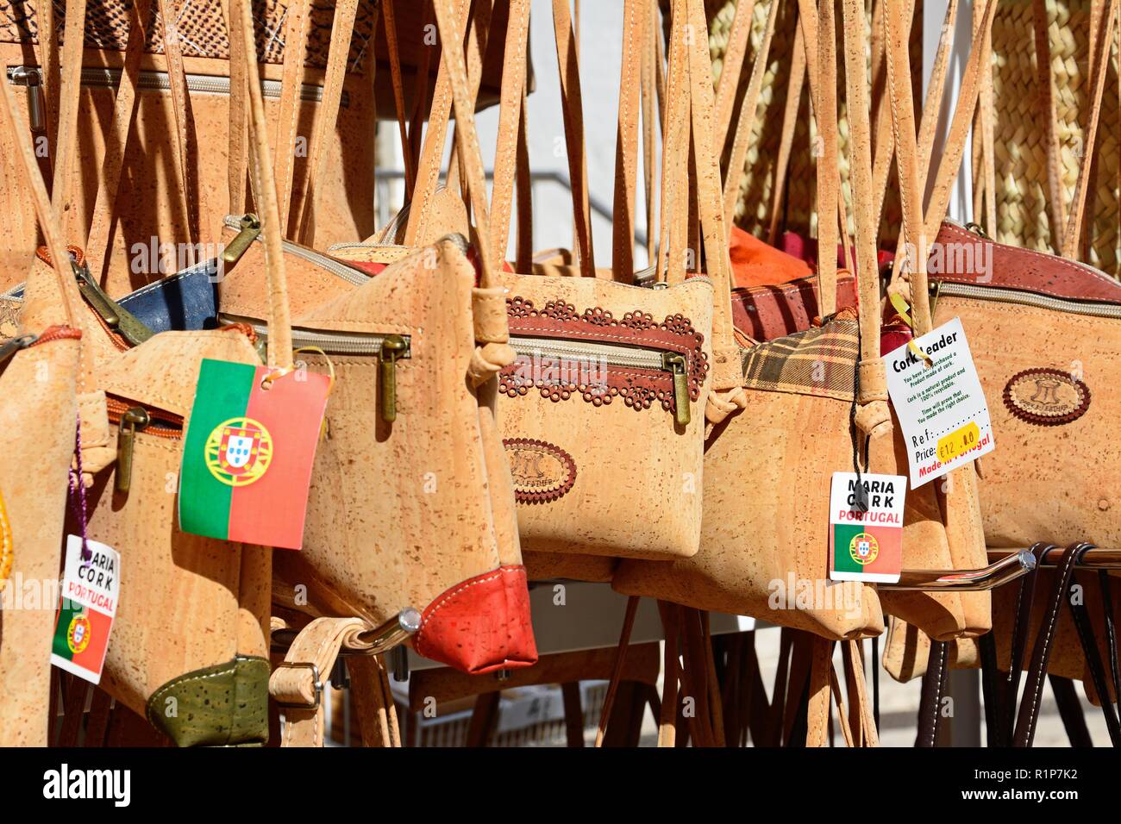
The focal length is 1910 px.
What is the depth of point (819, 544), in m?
1.150
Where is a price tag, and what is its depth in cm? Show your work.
Pixel: (940, 402)
Edges: (933, 331), (944, 472)
Span in pixels = sqrt((944 - 933)**2 + (472 - 331)**2) = 141 px
Physical span ~ 8.6 cm
Distance = focal length * physical span / span in pixels = 1910 * 8.6 / 141 = 116.5 cm
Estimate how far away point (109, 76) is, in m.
1.219
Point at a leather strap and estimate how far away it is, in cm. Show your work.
Pixel: (1043, 649)
Edges: (1017, 745), (1073, 544)
Span in pixels = sqrt((1073 - 1017)**2 + (745 - 544)**2) = 209 px
Physical span ~ 13.7 cm
Distance = focal length * physical span / span in pixels = 1910 * 13.7 / 209 = 125.2 cm
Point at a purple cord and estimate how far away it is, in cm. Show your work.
Pixel: (79, 495)
Edges: (78, 416), (84, 565)
Span in pixels = sqrt((84 - 78)**2 + (565 - 416)**2) = 149 px
Physical span ~ 7.4 cm
Distance = focal length * physical span / span in pixels = 1910 * 7.4 / 149 = 94.9 cm
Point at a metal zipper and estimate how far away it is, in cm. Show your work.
Pixel: (163, 83)
Edges: (8, 73), (347, 93)
Span in pixels = sqrt((347 - 8)**2 + (93 - 73)**2) = 340 px
Physical span ~ 21.8 cm
Distance = focal length * physical span / span in pixels = 1910 * 21.8 / 340 = 122.5 cm
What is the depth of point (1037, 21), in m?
1.563
